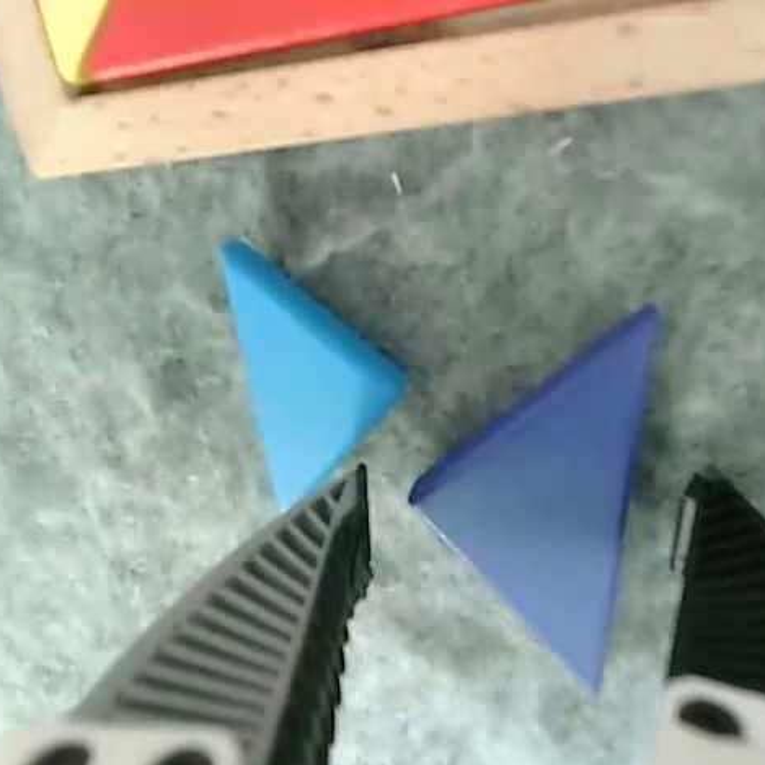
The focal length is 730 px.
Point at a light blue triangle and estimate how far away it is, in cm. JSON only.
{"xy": [325, 387], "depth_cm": 11.6}
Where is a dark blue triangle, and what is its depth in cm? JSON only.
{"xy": [529, 498], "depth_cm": 12.0}
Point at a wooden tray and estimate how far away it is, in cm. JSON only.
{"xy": [539, 56], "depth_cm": 9.7}
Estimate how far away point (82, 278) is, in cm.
12.4
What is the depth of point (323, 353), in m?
0.114
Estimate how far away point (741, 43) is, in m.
0.092
